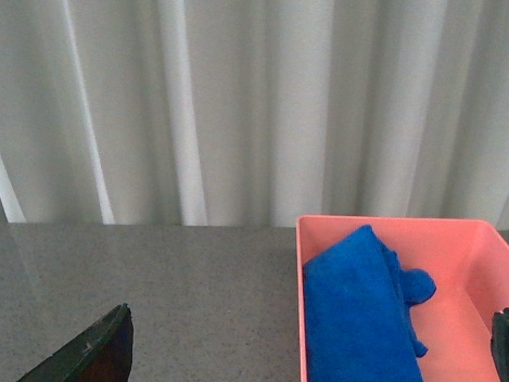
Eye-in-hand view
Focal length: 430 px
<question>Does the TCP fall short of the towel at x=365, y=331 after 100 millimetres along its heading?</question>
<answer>Yes</answer>
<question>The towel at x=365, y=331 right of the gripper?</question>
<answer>Yes</answer>
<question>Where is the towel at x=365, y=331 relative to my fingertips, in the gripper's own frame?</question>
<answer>84 millimetres right, 233 millimetres down and 235 millimetres forward</answer>
